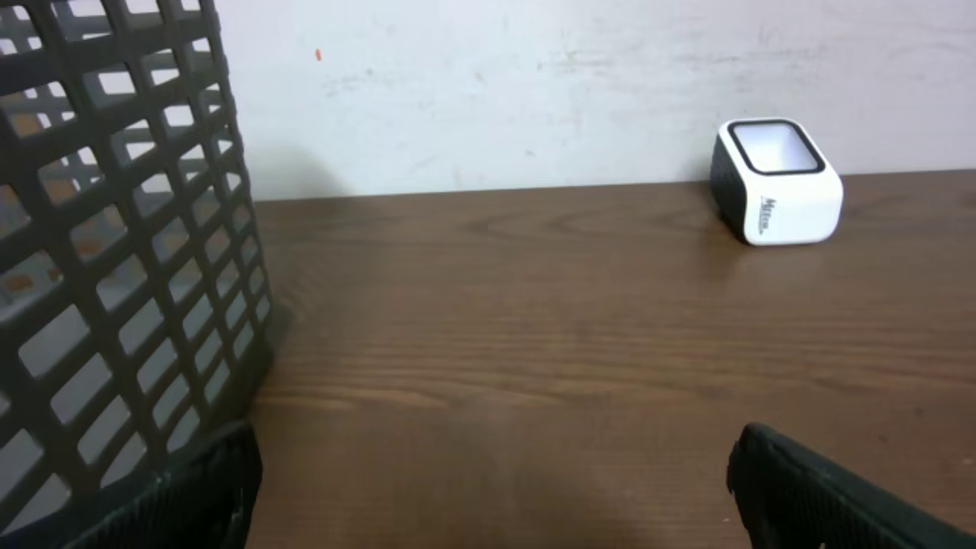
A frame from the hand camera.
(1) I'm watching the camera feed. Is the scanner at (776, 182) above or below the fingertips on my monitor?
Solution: above
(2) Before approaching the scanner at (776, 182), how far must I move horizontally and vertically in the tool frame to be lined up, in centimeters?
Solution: right by 25.6 cm, down by 4.8 cm
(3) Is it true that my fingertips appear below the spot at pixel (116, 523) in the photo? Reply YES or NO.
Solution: NO
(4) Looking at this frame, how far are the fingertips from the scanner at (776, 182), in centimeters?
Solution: 45.0 cm
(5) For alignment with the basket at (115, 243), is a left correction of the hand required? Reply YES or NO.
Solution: YES
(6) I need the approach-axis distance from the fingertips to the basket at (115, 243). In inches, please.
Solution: 4.0 in
